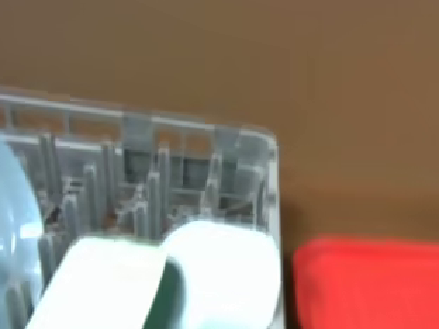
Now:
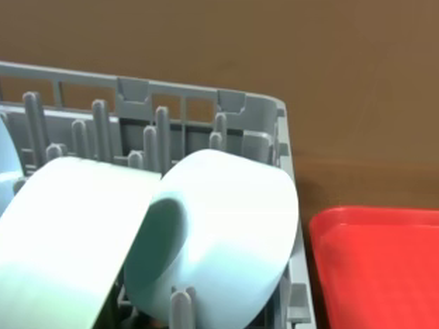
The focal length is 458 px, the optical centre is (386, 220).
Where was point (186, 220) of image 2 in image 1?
[185, 286]
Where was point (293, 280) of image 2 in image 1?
out of view
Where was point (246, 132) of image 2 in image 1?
[240, 166]
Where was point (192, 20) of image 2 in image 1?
[193, 55]
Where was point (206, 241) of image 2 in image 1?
[201, 311]
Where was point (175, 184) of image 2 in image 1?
[175, 250]
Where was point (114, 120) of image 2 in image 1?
[119, 151]
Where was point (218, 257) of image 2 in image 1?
[212, 325]
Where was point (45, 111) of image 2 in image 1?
[56, 145]
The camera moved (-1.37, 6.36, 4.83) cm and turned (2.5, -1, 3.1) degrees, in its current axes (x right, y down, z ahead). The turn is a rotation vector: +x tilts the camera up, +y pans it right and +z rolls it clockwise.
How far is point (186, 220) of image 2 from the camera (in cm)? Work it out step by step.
Same point in image 1: (185, 286)
Lens distortion: small
Corrected for the turn = (185, 286) rotated by (-2.5, 1, -3.1) degrees = (197, 317)
Parallax in y = 317 - 220 = 97 px
Pixels from centre = 317 - 220 = 97 px
Depth = (focal length * move down - pixels from centre * move ahead) / parallax = (458 * 6.36 - 97 * 4.83) / 97 = (2912.88 - 468.51) / 97 = 2444.37 / 97 = 25.2 cm
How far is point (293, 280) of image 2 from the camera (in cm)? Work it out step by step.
Same point in image 1: out of view, so can't triangulate
Estimated depth ~ 23.5 cm
